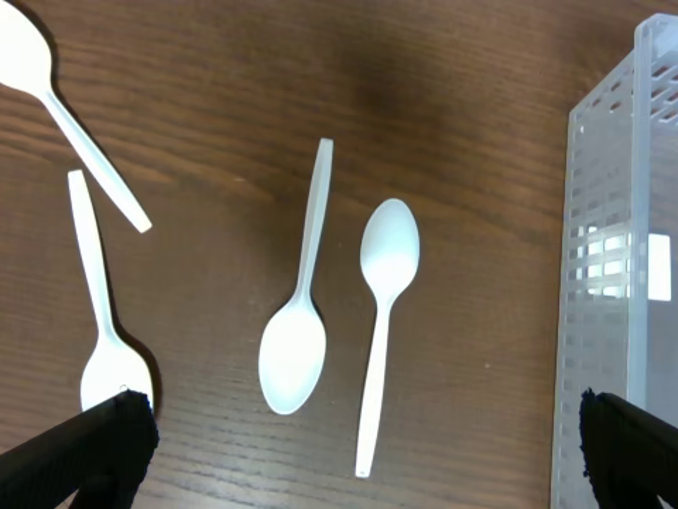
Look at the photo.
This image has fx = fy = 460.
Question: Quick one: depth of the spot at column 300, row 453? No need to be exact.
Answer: 0.27m

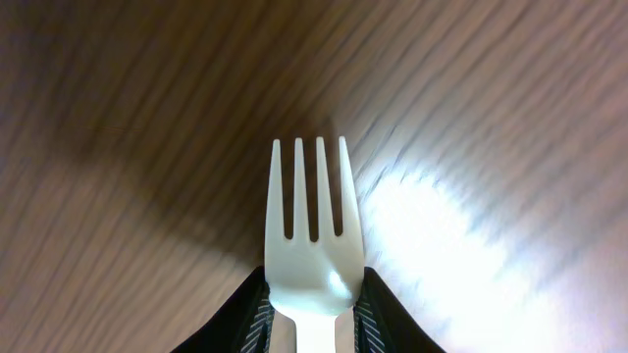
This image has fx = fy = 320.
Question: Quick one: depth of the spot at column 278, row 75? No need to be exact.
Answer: 0.07m

